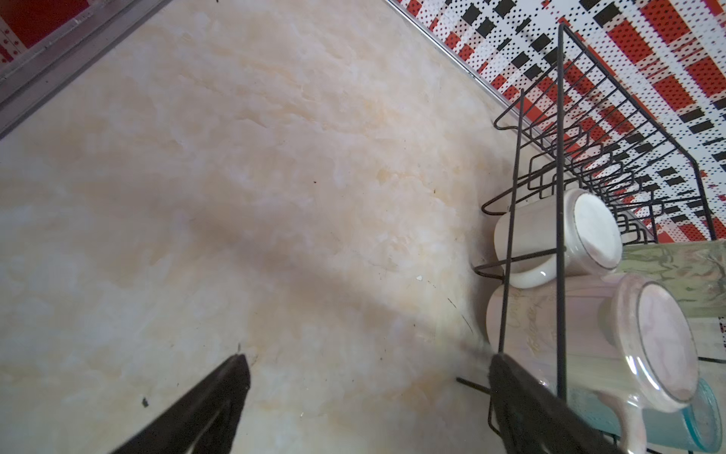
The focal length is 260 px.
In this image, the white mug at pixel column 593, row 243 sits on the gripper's right.
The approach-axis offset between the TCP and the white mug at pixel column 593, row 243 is 13.6 centimeters.
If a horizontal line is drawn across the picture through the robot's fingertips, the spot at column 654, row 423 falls below it.
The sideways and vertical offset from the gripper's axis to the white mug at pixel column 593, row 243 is 20.7 centimeters right and 3.0 centimeters down.
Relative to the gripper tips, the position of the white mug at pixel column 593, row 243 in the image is higher.
